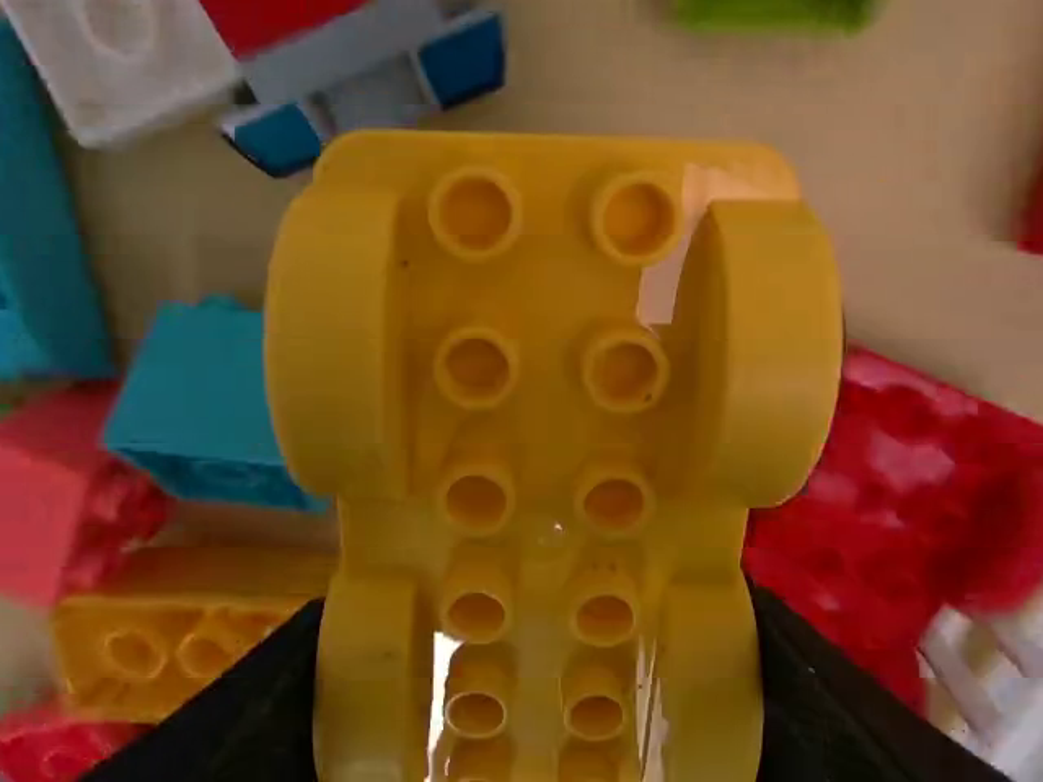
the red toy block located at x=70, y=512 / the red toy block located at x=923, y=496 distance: 156mm
